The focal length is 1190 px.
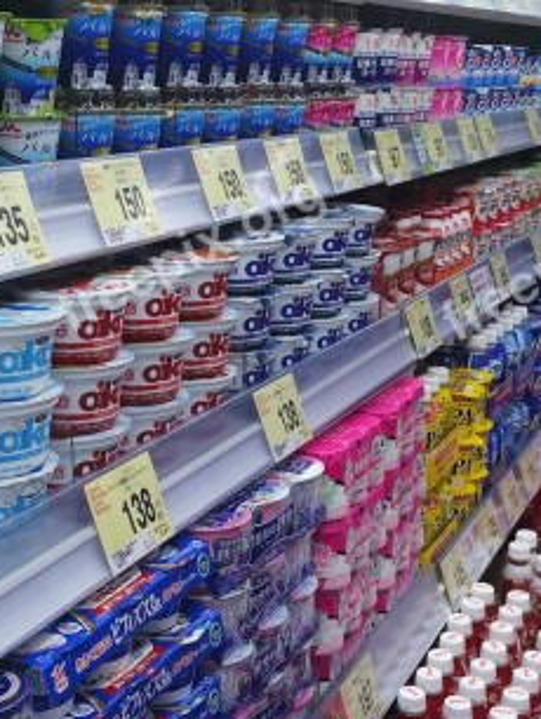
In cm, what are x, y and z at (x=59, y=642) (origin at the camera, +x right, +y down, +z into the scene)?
(-19, 26, 108)

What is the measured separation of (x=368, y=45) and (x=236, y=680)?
105 cm

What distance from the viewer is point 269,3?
5.35 ft

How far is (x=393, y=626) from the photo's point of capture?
6.74ft

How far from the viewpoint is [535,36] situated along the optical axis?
12.8 ft

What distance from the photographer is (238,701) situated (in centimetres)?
145

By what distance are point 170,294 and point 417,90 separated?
965 millimetres

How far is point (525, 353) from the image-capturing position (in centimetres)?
277

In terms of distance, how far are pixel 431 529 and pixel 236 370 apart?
894 millimetres

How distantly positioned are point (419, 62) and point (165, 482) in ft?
3.81

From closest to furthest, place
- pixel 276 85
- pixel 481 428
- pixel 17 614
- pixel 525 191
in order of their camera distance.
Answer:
1. pixel 17 614
2. pixel 276 85
3. pixel 481 428
4. pixel 525 191

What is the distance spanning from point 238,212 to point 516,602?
1125mm

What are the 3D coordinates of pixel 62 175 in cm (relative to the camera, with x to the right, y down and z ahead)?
(-20, -18, 113)

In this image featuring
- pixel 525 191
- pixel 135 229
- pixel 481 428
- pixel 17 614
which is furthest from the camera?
pixel 525 191

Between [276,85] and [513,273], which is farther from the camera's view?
[513,273]

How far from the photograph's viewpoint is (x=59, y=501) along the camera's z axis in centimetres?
111

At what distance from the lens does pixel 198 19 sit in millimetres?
1402

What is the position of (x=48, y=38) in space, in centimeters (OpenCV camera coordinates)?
(-21, -31, 112)

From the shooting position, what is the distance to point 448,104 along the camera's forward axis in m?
2.32

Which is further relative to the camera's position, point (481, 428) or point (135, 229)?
point (481, 428)

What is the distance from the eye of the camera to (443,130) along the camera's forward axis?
7.41ft

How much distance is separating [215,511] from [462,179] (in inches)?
68.2

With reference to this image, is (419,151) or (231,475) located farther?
(419,151)
